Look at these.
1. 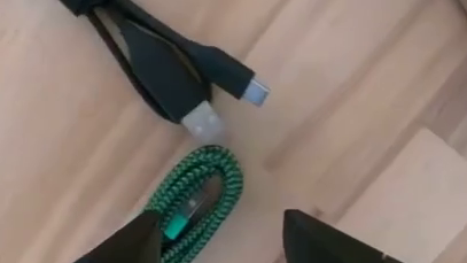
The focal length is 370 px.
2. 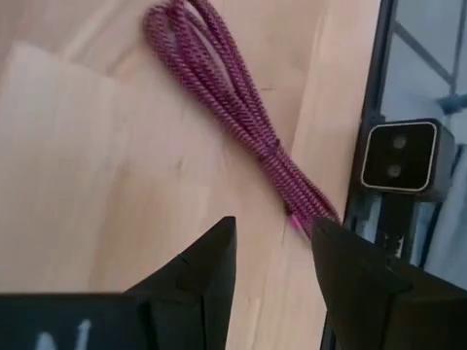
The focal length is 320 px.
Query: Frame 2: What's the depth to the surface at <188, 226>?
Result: Roughly 15.7 centimeters
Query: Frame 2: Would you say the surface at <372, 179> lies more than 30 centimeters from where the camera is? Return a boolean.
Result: False
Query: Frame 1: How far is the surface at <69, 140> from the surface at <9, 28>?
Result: Roughly 4.9 centimeters
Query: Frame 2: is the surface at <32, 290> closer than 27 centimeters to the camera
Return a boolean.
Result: True
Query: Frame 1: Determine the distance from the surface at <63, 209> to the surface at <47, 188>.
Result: Roughly 1.1 centimeters
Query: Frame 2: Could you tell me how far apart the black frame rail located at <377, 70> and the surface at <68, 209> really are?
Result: Roughly 22.5 centimeters
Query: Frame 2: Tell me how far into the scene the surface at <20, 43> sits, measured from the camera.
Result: Roughly 12.1 centimeters
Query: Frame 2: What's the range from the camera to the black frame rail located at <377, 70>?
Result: Roughly 23.4 centimeters
